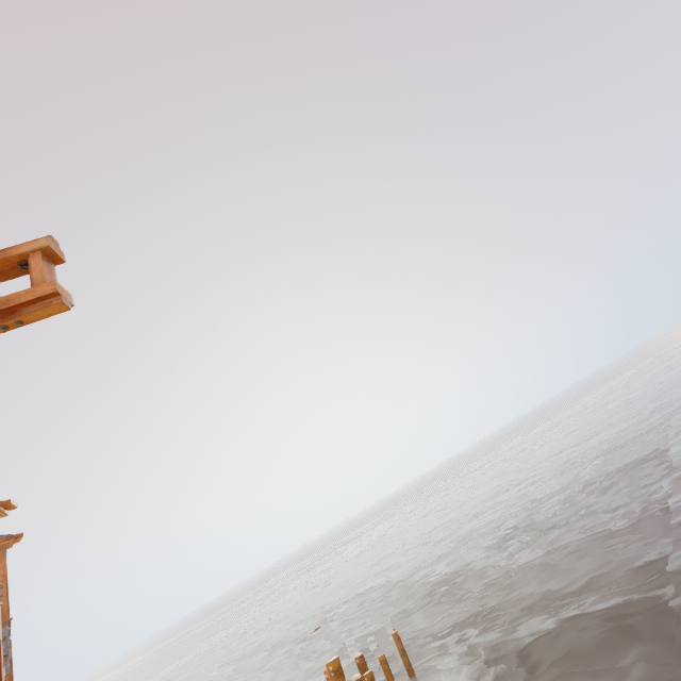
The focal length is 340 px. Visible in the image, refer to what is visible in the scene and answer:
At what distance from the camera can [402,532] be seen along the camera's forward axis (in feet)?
147

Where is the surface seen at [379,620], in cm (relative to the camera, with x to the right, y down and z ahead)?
(202, 1455, 1767)

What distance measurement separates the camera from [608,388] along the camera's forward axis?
7906 centimetres

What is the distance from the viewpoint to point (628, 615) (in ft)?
26.7

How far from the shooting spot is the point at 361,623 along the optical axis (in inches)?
749

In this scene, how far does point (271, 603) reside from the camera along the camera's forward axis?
52406 mm

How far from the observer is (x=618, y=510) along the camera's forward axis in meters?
14.0

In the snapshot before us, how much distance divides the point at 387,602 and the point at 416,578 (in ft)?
8.10

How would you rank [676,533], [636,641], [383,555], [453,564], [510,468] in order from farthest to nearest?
[510,468] → [383,555] → [453,564] → [676,533] → [636,641]

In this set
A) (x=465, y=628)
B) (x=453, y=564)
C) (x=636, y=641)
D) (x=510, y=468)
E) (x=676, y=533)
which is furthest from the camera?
(x=510, y=468)

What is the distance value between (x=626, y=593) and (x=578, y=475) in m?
16.2

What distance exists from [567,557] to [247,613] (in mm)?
66453

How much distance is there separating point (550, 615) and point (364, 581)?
922 inches

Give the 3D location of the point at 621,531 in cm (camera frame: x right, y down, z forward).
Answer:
(1005, 682, 1216)

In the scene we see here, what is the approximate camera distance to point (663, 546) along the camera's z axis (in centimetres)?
994

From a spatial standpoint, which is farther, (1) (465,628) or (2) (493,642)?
(1) (465,628)

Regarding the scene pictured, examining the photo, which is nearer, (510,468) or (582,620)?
(582,620)

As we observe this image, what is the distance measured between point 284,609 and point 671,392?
46.6 meters

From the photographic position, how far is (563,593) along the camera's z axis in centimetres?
1057

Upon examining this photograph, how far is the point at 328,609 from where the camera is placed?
27.0 meters

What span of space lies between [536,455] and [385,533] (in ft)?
90.4

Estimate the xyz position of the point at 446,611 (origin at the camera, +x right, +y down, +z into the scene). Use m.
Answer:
(4.40, 11.25, 14.15)

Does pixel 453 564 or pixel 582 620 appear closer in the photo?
pixel 582 620
